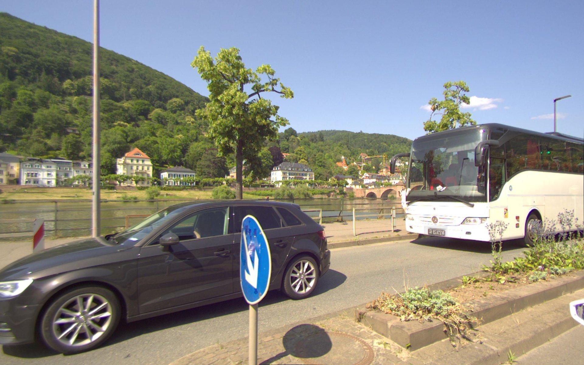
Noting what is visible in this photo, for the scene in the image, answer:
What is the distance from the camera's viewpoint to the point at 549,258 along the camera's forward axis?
529 cm

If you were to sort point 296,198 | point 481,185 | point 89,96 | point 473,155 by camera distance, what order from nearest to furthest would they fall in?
point 89,96
point 473,155
point 481,185
point 296,198

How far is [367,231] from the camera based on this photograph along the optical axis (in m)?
11.0

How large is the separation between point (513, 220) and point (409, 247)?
9.31 ft

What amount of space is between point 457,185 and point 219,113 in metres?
7.89

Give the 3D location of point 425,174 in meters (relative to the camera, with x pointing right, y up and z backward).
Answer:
(4.45, 0.33, -10.18)

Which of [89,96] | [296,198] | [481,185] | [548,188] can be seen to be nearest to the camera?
[89,96]

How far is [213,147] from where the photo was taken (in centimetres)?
981

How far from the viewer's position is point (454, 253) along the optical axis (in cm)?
760

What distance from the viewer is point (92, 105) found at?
6.11 metres

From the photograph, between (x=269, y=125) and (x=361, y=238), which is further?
(x=269, y=125)

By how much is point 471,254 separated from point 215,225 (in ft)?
21.5

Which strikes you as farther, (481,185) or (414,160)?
(414,160)

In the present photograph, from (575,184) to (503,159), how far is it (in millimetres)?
4743

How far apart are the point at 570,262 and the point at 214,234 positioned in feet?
18.1

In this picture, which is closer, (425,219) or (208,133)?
(425,219)

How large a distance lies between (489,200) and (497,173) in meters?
1.27

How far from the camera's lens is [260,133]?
11025 mm

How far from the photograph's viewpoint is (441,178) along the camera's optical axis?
389 inches

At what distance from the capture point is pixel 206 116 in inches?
425

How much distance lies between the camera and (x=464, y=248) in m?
8.27

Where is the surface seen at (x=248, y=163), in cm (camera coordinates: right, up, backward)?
(-177, 78, -1165)

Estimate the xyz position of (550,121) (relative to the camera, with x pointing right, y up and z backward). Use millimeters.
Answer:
(16124, 3818, -18868)
